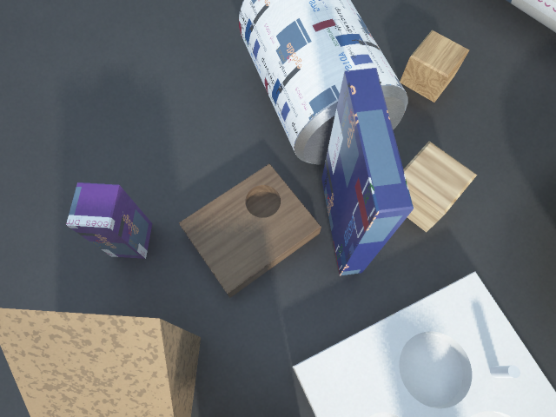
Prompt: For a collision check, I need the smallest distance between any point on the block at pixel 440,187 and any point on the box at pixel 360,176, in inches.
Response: 0.9

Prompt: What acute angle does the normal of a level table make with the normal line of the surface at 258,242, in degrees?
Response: 0

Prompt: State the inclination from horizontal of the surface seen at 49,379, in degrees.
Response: 52

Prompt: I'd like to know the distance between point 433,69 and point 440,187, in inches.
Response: 3.5

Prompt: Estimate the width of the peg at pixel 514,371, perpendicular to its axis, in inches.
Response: 0.2

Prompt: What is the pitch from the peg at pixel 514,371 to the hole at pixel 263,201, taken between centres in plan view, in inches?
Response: 6.3

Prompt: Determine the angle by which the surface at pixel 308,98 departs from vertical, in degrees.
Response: 47

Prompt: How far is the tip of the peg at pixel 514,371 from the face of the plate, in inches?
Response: 0.8

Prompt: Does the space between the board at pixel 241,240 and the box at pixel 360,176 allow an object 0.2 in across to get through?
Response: yes

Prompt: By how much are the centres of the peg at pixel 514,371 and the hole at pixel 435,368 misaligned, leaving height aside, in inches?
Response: 1.2

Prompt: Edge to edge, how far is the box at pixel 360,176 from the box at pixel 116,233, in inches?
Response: 4.5

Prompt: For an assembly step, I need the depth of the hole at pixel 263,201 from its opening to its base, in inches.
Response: 0.4

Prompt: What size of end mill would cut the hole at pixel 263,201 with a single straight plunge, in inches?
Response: 0.9

